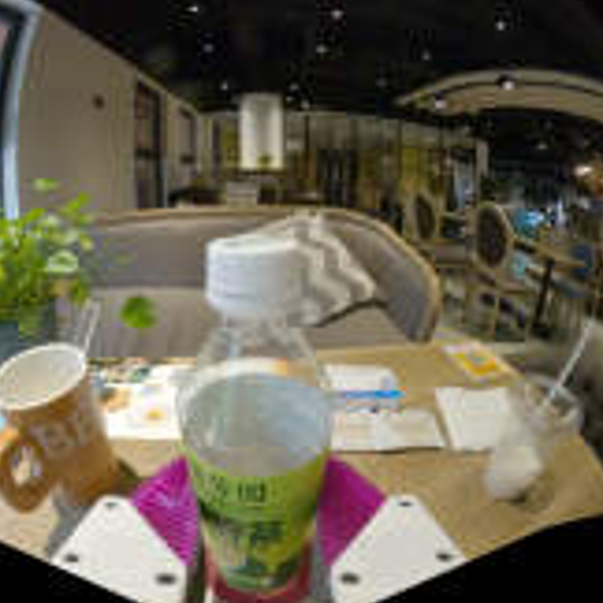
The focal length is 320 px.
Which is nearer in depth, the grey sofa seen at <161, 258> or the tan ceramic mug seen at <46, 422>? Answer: the tan ceramic mug
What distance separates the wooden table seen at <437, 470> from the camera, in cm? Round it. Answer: 28 cm
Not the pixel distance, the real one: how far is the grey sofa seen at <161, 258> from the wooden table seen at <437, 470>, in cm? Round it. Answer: 124 cm
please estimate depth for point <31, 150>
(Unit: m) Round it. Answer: 1.17 m
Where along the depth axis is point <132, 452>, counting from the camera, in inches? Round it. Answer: 11 in
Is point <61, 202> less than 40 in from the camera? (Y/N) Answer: N
